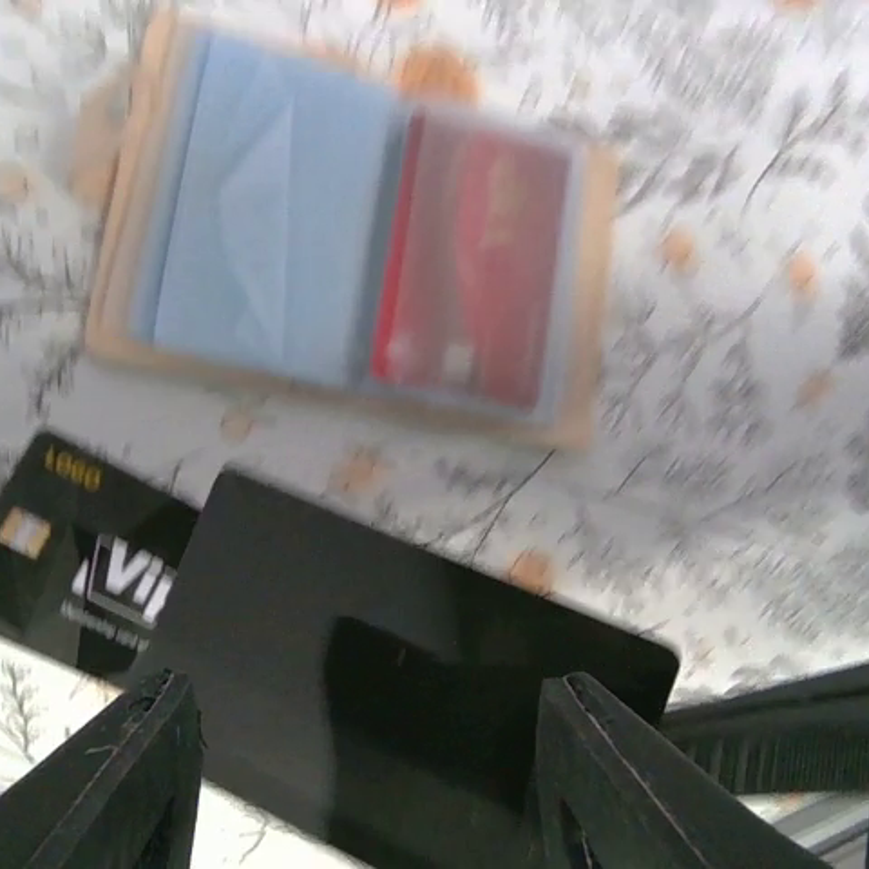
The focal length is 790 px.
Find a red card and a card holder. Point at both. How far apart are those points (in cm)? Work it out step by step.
Red card: pixel (478, 263), depth ≈ 24.7 cm
Card holder: pixel (348, 238), depth ≈ 23.5 cm
Offset in the image plane ≈ 4.1 cm
Depth offset = 24.7 - 23.5 = 1.2 cm
Distance = √(offset in the image plane² + depth offset²) = √(4.1² + 1.2²) = 4.3 cm
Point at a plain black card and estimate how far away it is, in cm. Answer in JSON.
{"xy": [402, 672], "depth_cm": 12.6}
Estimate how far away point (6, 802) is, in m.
0.062
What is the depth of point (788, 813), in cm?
27.8
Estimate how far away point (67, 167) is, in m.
0.217
